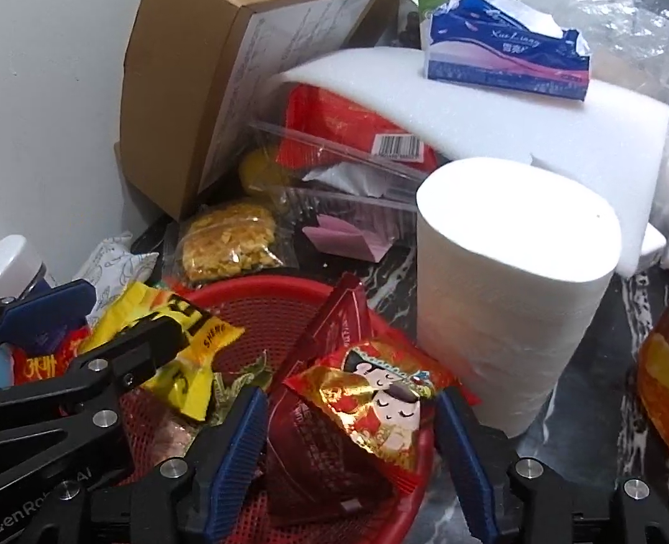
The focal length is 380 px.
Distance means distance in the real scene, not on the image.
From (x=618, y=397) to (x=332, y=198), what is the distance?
0.246 m

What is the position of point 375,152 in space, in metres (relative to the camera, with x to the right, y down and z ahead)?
(0.031, -0.094, 0.288)

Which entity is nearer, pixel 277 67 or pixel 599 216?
pixel 599 216

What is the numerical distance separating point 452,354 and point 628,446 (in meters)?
0.140

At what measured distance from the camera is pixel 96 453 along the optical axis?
0.073m

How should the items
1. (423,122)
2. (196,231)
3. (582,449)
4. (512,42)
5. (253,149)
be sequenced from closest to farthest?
(582,449) → (423,122) → (512,42) → (196,231) → (253,149)

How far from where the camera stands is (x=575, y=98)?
254 mm

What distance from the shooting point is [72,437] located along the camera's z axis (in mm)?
71

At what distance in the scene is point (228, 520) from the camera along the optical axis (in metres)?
0.072

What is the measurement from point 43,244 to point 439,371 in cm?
36.6

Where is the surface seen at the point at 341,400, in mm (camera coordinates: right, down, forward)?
(2, 39, 113)

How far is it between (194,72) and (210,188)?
14.4 centimetres

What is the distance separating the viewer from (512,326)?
0.115 m

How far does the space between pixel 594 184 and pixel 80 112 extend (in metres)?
0.440

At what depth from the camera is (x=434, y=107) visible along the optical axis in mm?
245

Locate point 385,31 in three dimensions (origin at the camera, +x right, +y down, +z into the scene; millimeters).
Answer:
(71, -358, 485)

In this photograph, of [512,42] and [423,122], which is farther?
[512,42]

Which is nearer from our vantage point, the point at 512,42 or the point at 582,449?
the point at 582,449

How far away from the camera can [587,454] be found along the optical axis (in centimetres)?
16.1

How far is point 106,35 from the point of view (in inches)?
11.23

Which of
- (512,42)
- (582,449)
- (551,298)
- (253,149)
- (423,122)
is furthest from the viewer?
(253,149)

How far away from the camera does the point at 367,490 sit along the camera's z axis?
0.134m

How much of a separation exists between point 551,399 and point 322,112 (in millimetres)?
277
